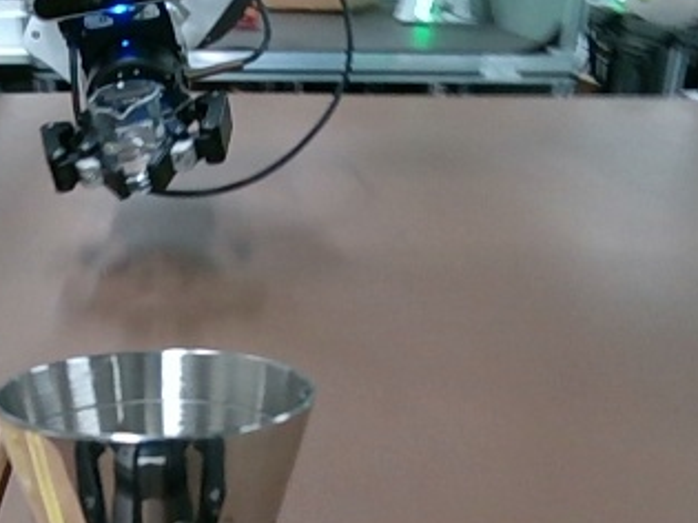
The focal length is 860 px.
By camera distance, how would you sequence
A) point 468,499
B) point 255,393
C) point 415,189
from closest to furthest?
point 255,393, point 468,499, point 415,189

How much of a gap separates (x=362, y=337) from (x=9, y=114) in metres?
0.861

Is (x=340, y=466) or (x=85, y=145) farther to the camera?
(x=85, y=145)

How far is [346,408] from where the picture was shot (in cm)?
44.9

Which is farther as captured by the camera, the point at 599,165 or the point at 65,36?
the point at 599,165

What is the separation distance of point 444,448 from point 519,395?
0.075 m

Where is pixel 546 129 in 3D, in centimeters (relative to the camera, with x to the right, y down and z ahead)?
(25.1, -16.7, 120.0)

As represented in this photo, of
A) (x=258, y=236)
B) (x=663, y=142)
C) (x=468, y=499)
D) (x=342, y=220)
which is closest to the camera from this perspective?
(x=468, y=499)

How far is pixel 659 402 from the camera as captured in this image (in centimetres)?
48.3

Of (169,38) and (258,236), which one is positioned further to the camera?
(258,236)

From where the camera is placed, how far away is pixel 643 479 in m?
0.406

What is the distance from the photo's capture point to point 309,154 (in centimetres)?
101.0

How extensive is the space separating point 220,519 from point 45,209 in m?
0.716

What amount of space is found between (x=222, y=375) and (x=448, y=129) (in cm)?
106.9

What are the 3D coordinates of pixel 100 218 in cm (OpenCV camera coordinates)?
(-21.8, -3.8, 74.4)

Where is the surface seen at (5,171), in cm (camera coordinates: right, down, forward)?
(-36.2, -9.6, 88.3)

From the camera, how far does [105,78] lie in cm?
53.9

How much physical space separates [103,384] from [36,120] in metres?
1.107

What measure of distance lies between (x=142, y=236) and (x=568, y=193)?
0.427m

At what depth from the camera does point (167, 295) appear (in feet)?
1.913

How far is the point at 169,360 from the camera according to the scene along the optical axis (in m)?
0.140

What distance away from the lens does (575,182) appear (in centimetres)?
93.2

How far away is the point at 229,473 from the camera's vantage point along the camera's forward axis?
0.102 meters
